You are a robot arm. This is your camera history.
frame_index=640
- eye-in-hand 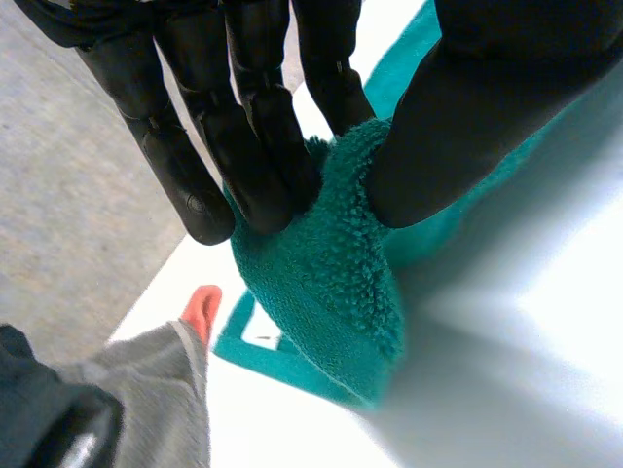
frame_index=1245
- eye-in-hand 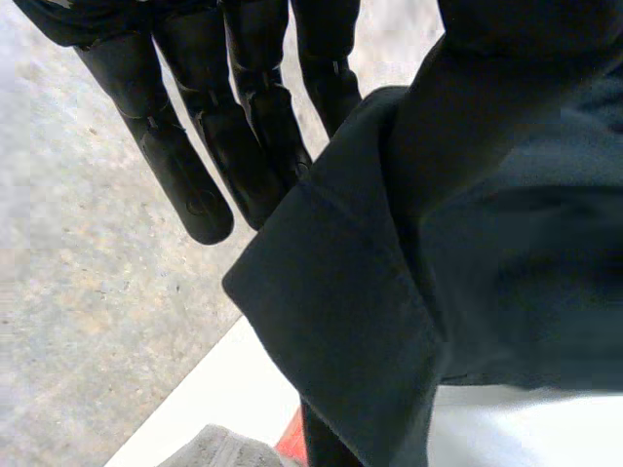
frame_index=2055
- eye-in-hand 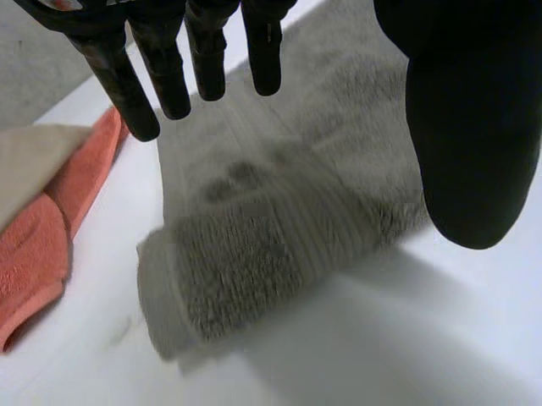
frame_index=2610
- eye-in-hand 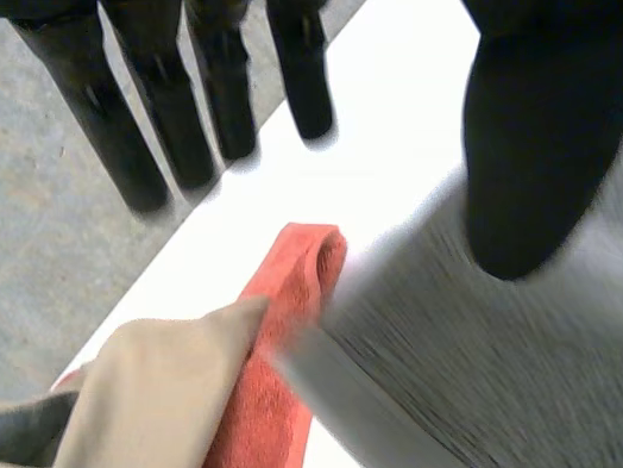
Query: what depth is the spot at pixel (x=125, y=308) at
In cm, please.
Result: 52.3
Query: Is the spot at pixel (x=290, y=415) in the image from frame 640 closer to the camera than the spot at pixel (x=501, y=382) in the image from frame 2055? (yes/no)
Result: No.
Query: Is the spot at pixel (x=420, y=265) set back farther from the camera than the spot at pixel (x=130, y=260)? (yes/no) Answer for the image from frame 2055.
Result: No.
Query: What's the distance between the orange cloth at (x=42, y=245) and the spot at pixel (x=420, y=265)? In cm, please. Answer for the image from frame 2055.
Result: 26.5
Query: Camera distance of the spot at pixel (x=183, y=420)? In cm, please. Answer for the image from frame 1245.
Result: 46.2
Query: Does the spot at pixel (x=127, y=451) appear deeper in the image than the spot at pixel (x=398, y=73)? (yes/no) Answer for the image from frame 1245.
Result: No.
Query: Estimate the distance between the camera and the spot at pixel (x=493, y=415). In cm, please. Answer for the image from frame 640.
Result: 16.6
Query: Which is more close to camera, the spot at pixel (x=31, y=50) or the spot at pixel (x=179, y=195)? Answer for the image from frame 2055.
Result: spot at pixel (x=179, y=195)
